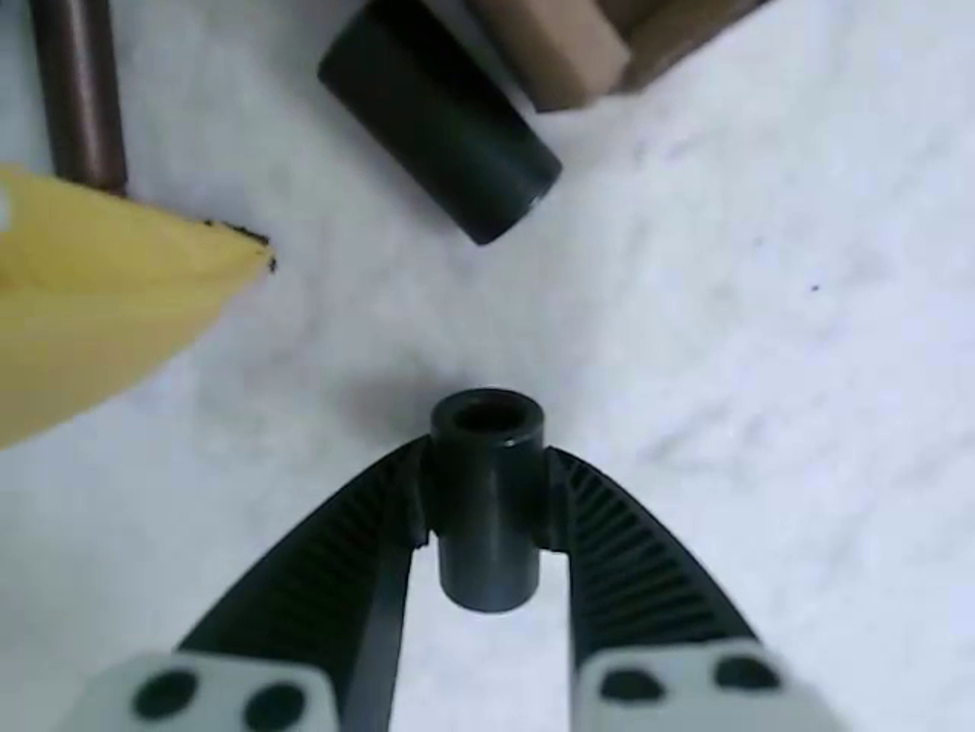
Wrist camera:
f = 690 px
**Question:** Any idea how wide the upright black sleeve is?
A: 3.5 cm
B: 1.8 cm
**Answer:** B

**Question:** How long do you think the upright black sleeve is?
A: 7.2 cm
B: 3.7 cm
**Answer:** B

